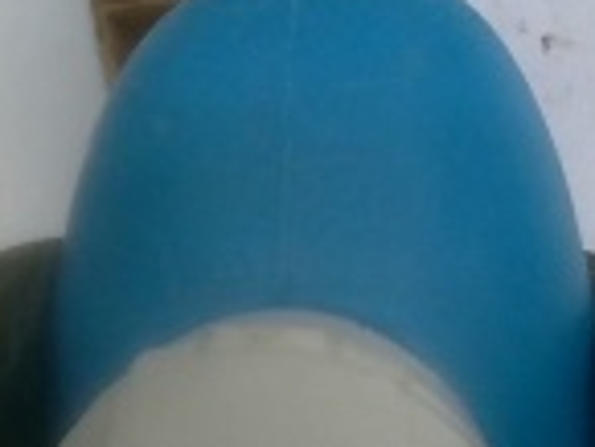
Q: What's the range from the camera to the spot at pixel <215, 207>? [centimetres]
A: 8.1 centimetres
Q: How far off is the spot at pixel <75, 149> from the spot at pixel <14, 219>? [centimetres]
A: 5.2 centimetres
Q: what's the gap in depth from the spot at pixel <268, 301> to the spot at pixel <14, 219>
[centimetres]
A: 39.5 centimetres
